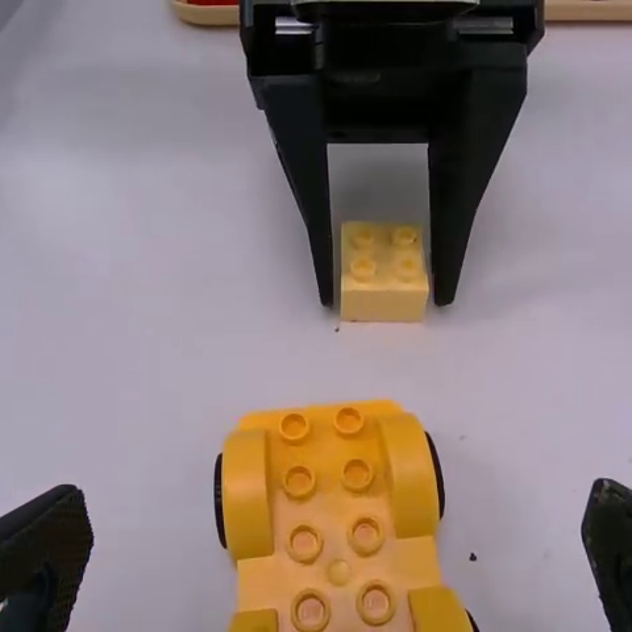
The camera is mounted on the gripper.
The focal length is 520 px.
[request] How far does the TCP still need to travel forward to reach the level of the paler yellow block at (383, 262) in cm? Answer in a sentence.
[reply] The fingertips would draw even with the paler yellow block at (383, 262) after a forward move of 11.3 cm.
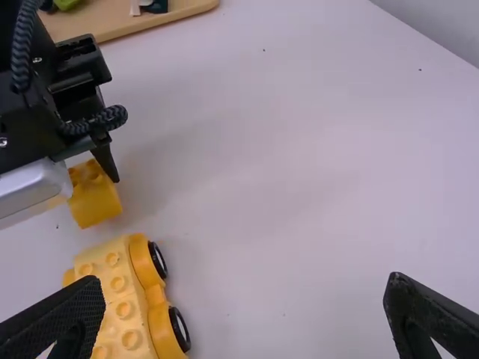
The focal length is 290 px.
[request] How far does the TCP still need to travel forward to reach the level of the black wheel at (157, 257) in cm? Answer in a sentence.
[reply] The fingertips would draw even with the black wheel at (157, 257) after a forward move of 8.0 cm.
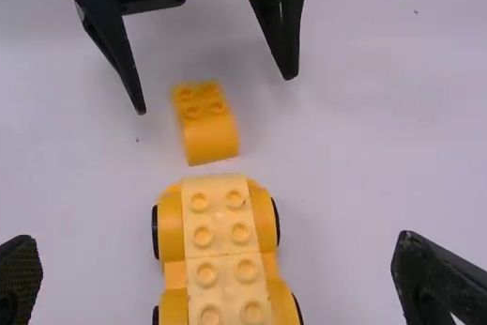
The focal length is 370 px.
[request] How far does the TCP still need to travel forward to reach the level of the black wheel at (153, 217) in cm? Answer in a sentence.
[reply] The fingertips would draw even with the black wheel at (153, 217) after a forward move of 6.7 cm.
